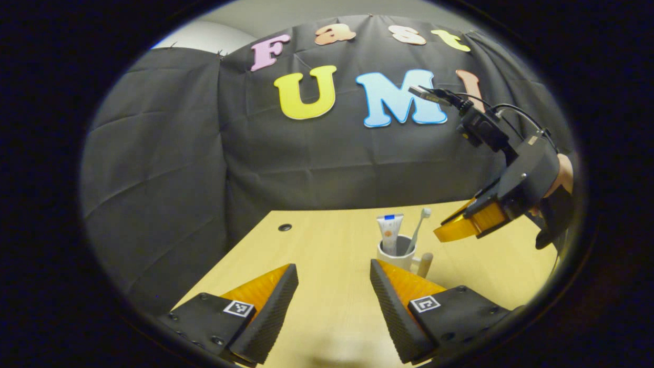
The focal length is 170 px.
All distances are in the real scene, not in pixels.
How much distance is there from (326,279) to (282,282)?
0.349 metres

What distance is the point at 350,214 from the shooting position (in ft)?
2.435

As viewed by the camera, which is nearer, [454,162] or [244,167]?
[454,162]

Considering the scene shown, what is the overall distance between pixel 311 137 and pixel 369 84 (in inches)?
17.17

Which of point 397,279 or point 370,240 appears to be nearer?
point 397,279

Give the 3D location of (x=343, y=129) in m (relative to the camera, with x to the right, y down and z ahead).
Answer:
(0.078, -0.296, 0.762)

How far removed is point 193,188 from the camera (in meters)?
0.740

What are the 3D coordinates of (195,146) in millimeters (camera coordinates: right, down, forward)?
(-766, -254, 738)

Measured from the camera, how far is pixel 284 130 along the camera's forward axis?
2.670 ft

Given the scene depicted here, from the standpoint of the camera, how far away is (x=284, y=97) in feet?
2.543

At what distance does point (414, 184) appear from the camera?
28.62 inches

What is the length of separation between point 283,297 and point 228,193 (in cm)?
110.8

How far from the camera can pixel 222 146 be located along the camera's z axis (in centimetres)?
94.9

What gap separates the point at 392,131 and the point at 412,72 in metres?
0.415

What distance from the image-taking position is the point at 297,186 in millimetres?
863

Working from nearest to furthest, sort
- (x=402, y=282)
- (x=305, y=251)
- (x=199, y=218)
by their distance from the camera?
(x=402, y=282) → (x=305, y=251) → (x=199, y=218)

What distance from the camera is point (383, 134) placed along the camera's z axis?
0.723 meters

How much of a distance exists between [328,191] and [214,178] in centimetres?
73.4

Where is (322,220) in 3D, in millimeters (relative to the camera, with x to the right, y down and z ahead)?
(-22, 182, 721)

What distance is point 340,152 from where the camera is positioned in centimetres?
78.5

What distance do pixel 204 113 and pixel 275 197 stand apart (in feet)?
2.539

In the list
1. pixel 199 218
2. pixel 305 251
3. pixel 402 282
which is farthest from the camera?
pixel 199 218

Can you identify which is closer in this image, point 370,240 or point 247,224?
point 370,240
